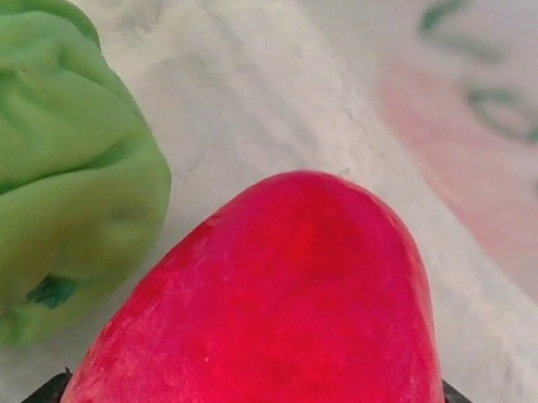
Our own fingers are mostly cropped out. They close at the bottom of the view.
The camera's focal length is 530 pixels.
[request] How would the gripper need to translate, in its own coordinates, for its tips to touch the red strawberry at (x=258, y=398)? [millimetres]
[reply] right by 2; up by 19; back by 18
